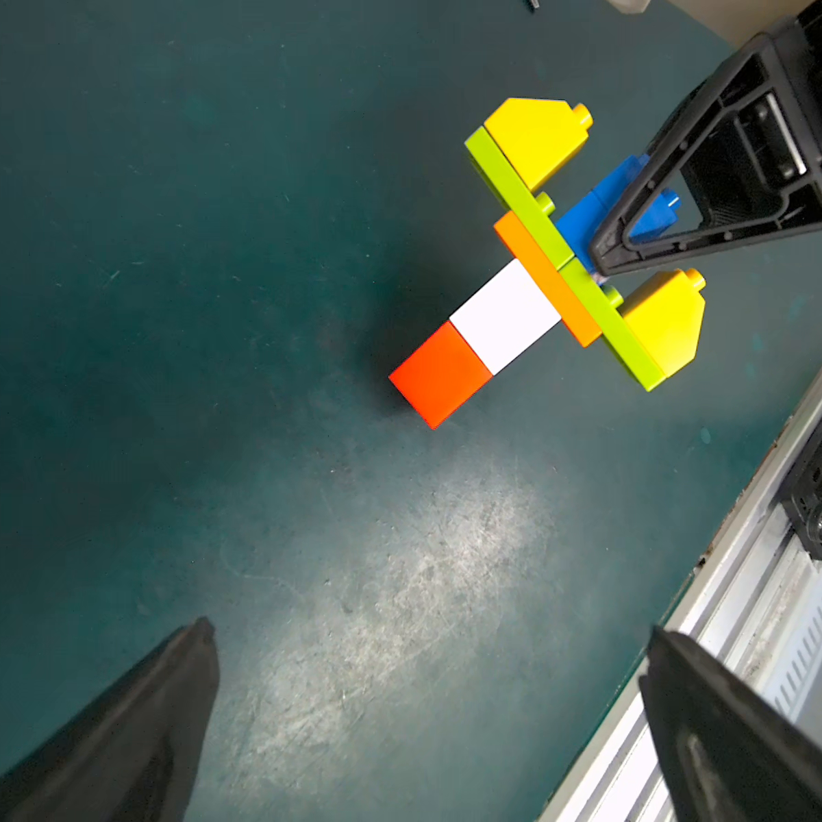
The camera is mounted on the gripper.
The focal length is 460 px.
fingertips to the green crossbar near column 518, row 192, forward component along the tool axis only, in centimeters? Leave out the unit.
13.3
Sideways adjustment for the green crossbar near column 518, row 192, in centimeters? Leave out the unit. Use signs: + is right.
+3.3
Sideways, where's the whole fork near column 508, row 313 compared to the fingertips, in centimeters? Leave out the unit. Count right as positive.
+3.2
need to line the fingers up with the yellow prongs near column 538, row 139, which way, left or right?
right
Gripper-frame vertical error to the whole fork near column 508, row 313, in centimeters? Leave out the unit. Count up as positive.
+2.9
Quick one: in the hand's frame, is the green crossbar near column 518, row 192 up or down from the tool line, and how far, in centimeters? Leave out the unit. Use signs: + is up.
+7.4
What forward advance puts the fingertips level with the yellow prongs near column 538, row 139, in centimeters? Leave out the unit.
14.0
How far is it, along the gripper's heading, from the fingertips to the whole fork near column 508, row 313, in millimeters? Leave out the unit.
132
